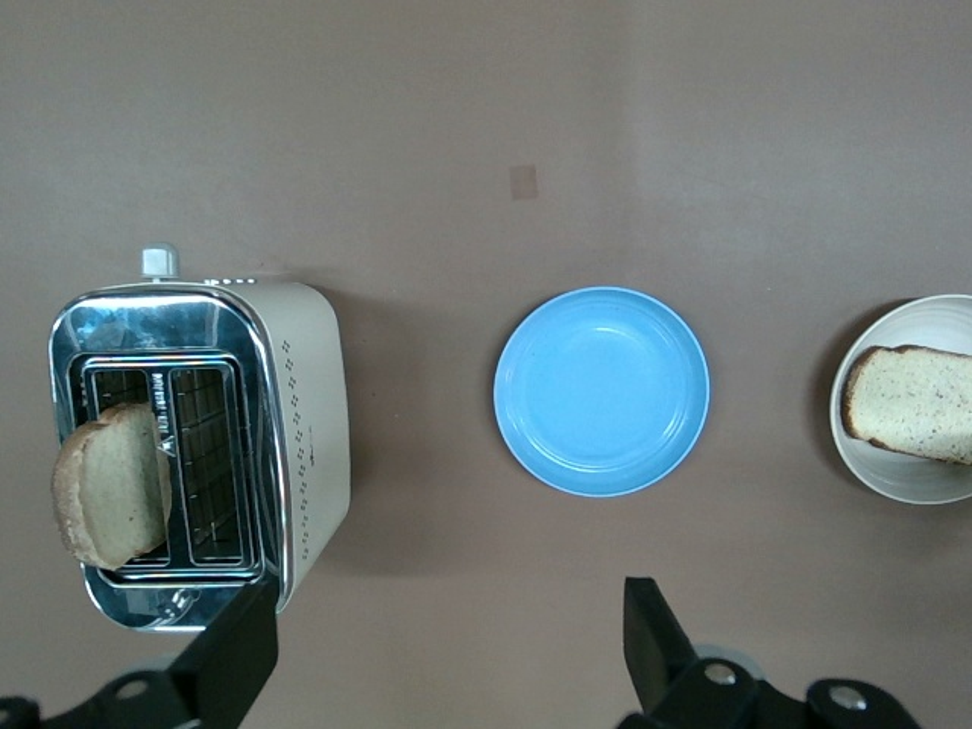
**Question:** In the camera image, with column numbers increasing leftward, does the toaster have a smaller or larger column number than the gripper?
A. larger
B. smaller
**Answer:** A

**Question:** Panning which way, right or left, would bring the toaster through the centre of the view before it exits?
A. left
B. right
**Answer:** A

